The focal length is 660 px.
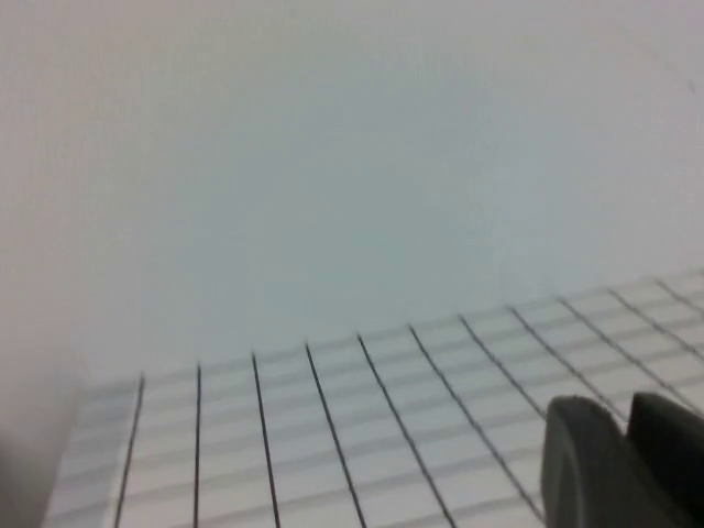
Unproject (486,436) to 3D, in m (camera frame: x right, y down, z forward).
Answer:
(0.095, 0.112, 0.457)

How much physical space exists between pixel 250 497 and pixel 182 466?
64mm

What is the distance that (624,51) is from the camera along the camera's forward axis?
1.753 ft

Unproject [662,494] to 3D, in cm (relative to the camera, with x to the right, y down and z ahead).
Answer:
(3.8, 2.6, 8.0)

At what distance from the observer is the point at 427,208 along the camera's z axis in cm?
55.3

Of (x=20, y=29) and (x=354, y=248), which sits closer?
(x=20, y=29)

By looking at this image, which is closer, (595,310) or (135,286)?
(135,286)

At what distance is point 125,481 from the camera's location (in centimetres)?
44.9

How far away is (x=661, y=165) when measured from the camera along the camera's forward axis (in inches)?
22.96

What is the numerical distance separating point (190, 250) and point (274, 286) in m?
0.075

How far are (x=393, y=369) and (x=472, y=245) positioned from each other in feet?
0.417

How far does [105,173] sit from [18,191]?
0.203 feet

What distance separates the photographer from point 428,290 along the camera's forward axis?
587 millimetres

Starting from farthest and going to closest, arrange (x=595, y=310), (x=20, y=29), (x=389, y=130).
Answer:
(x=595, y=310)
(x=389, y=130)
(x=20, y=29)

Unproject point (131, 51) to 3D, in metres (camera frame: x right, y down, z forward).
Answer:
(-0.148, -0.153, 0.459)

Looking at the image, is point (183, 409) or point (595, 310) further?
point (595, 310)

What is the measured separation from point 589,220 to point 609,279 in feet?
0.227

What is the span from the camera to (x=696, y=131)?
0.577 meters

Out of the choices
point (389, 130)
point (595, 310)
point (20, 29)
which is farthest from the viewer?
point (595, 310)

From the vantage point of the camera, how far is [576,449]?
8.9 centimetres

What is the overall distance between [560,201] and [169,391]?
14.58 inches

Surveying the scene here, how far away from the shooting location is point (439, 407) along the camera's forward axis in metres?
0.497

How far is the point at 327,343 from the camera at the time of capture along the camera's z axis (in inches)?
23.48
